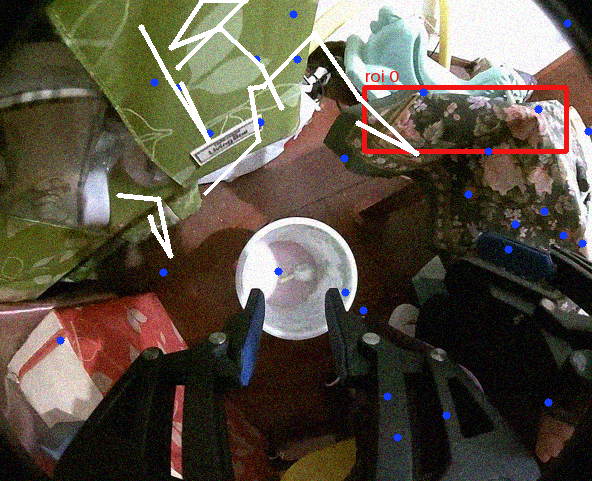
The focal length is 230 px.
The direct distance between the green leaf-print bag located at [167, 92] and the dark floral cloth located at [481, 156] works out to 297 mm.
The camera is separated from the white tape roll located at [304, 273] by 478 mm.
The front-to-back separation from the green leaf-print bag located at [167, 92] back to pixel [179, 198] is 309 mm.
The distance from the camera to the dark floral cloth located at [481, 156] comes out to 184 mm.
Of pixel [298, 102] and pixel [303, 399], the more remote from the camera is pixel [303, 399].
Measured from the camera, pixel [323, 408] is 497 mm away.
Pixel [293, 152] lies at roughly 556 mm from the camera.
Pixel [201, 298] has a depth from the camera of 478 mm.
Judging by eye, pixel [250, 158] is 476 mm from the camera.
